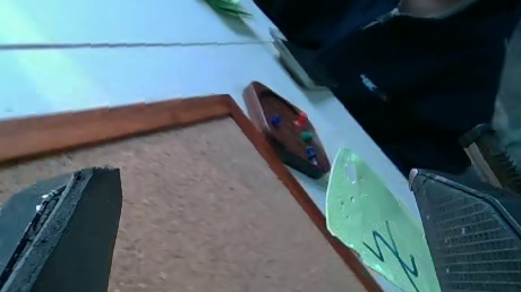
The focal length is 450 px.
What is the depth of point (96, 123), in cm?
21.6
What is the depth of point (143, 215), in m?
0.202
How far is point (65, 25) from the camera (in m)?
0.277
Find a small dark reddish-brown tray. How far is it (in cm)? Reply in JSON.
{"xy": [290, 128], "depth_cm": 41.7}
